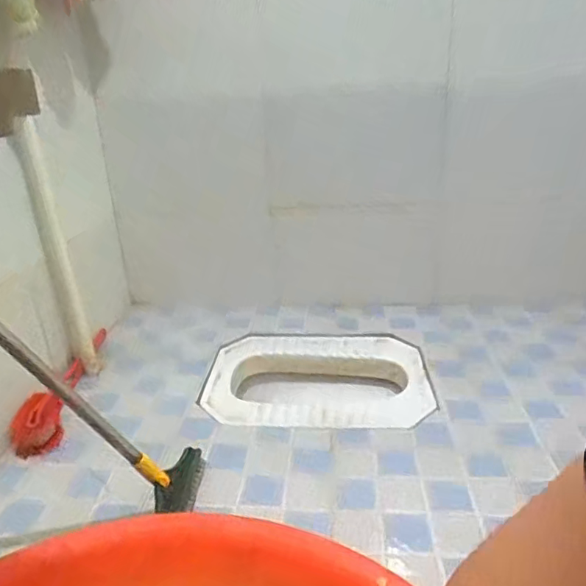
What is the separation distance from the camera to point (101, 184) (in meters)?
1.34

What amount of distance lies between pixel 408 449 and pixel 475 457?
0.12 m

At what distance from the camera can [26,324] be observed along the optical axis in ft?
3.57

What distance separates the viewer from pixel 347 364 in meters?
1.25

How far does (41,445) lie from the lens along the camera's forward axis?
940 mm

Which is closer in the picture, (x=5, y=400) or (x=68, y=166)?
(x=5, y=400)

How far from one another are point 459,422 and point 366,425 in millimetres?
179

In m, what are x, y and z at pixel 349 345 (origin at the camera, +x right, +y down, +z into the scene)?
(0.144, 0.134, 1.296)

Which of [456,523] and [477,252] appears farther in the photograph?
[477,252]

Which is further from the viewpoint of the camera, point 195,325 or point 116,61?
point 195,325

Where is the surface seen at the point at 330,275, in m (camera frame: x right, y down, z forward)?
(0.107, -0.050, 1.458)

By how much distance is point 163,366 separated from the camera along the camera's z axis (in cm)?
119.7

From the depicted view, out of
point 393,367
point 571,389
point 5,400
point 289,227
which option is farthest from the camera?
point 289,227

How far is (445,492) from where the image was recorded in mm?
843

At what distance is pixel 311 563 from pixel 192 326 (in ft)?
3.24

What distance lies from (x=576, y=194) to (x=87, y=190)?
1.14 meters

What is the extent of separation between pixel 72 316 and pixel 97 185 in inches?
15.40

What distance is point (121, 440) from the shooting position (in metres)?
0.70

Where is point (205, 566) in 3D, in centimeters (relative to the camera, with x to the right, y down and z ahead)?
(-9.0, 28.3, 52.4)

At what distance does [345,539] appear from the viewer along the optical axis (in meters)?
0.75

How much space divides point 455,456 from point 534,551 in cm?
73.0

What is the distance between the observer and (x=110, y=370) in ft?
3.91

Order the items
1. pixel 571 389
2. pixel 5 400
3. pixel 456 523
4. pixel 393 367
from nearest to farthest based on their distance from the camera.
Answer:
pixel 456 523 → pixel 5 400 → pixel 571 389 → pixel 393 367
